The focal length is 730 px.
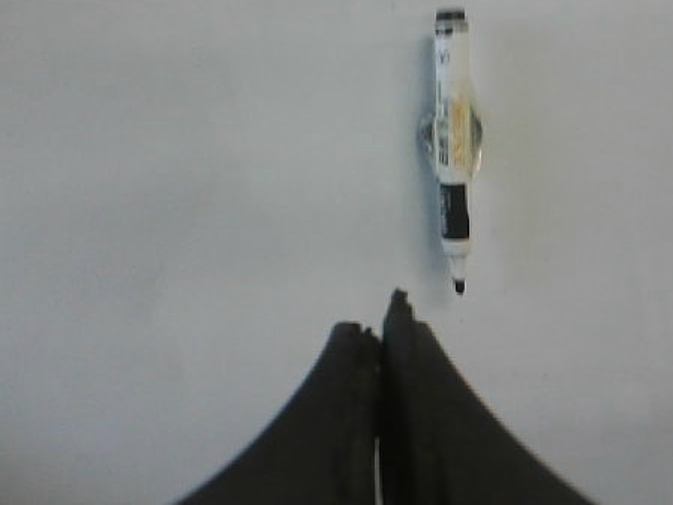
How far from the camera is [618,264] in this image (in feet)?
1.191

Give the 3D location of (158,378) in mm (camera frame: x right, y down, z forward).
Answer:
(-93, 66, 400)

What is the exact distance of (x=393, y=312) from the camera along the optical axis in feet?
0.411

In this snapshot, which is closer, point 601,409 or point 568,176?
point 568,176

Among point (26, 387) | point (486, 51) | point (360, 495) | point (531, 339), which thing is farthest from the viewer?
point (26, 387)

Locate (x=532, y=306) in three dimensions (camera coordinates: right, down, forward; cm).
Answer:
(10.1, 2.8, 37.3)

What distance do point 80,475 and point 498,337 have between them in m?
0.239

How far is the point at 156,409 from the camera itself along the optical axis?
0.406 m

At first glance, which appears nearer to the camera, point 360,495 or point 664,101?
point 360,495

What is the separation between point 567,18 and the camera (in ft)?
1.075

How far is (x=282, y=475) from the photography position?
0.078 m

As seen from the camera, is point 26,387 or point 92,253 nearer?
point 92,253

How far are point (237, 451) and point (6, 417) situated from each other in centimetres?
12.3

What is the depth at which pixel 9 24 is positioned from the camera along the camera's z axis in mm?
347

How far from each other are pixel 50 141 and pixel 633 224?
0.287 m

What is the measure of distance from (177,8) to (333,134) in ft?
0.300

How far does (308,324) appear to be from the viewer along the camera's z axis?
15.17 inches

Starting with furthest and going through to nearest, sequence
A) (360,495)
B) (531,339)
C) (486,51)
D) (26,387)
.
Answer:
(26,387) → (531,339) → (486,51) → (360,495)

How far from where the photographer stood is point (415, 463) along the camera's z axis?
8.3 centimetres

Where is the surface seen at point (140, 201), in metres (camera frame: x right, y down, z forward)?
(-0.096, -0.025, 0.370)

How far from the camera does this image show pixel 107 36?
0.346 metres

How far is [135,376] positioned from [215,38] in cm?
18.1

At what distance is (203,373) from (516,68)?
0.223 m
